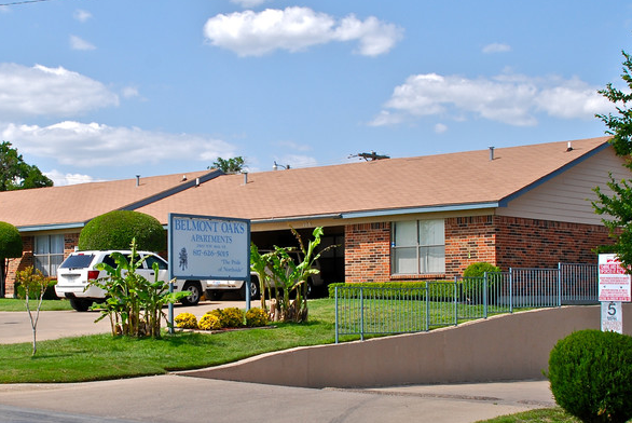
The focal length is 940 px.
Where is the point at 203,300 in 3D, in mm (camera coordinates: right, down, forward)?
(-3339, 2636, 27736)

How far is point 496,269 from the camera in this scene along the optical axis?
81.4 feet

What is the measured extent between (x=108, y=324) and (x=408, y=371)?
7.47 meters

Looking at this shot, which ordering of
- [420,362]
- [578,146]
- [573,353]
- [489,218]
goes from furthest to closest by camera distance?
[578,146], [489,218], [420,362], [573,353]

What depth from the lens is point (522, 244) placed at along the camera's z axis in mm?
27335

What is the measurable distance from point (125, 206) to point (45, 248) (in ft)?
12.8

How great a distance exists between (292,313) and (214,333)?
249 centimetres

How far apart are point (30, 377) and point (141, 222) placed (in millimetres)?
16172

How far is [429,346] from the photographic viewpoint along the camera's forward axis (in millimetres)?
20343

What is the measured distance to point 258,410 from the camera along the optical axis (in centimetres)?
1228

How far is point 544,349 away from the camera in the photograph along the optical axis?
23.0 metres

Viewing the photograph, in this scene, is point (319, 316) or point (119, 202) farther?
point (119, 202)

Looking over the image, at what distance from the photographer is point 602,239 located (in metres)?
30.6

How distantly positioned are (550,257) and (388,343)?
33.9ft

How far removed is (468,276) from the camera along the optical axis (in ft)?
78.0

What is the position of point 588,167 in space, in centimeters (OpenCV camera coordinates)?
(827, -129, 3001)

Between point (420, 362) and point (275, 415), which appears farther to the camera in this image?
point (420, 362)

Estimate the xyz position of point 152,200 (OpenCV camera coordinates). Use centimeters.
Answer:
(-658, -47, 3772)

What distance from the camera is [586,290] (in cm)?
2559

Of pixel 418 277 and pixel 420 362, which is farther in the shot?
pixel 418 277

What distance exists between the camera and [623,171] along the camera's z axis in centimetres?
3161

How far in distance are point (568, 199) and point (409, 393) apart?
47.1 ft

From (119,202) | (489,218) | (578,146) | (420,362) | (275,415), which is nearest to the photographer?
(275,415)
